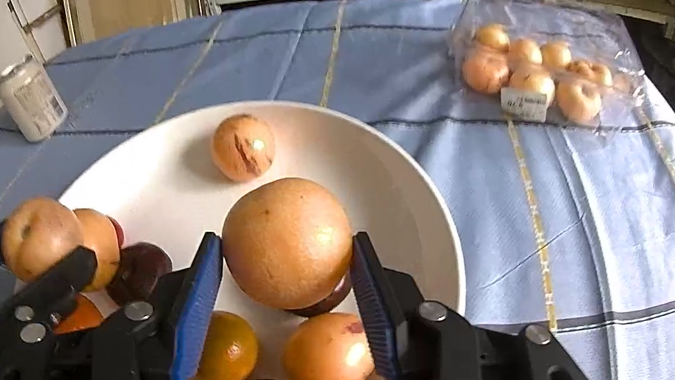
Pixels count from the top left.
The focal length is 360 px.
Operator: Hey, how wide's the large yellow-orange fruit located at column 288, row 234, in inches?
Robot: about 1.6 in
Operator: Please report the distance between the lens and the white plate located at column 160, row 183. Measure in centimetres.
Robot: about 25.2 cm
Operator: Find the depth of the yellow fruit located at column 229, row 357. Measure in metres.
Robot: about 0.131 m
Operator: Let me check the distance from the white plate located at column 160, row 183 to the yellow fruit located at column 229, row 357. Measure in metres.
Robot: about 0.152 m
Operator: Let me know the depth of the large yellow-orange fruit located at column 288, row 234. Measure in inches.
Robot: about 4.1 in
